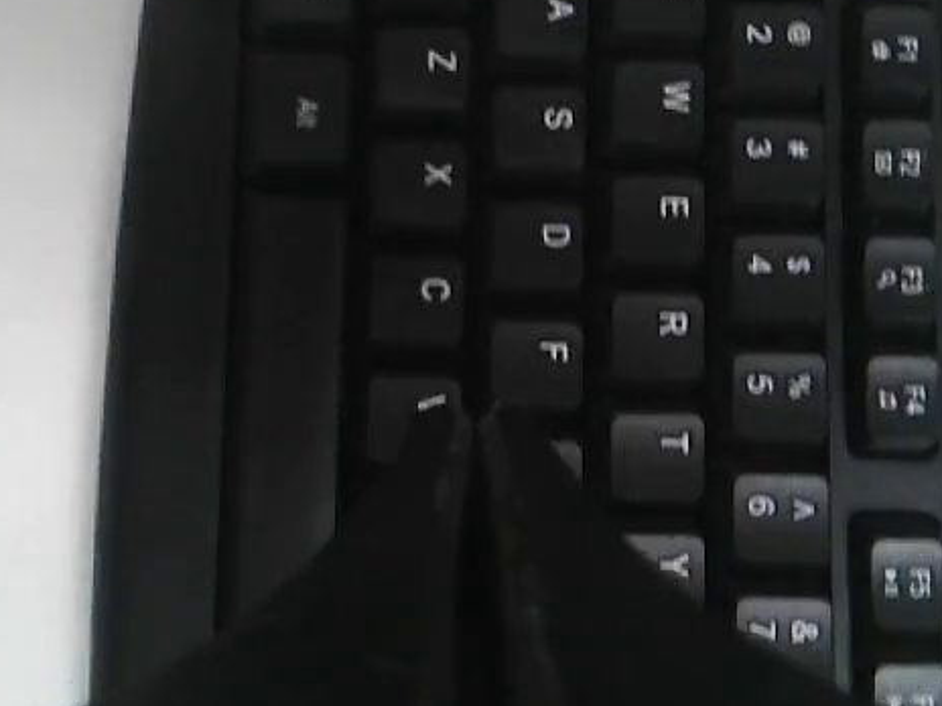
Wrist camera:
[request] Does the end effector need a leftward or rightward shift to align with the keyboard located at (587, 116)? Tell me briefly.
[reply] The keyboard? right.
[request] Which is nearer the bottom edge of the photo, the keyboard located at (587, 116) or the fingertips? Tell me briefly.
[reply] The fingertips are closer to the bottom edge than the keyboard located at (587, 116).
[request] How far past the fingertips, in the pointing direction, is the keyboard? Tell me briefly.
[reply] Still 2.4 in.
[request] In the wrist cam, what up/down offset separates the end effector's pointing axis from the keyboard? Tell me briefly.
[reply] Target offset 1.5 in up.
